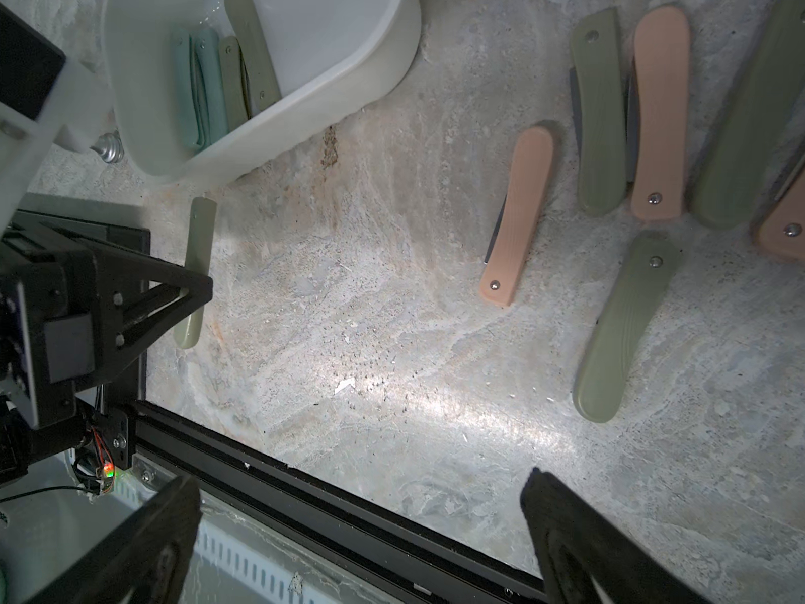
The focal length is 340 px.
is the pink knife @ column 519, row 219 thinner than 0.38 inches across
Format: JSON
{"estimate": false}
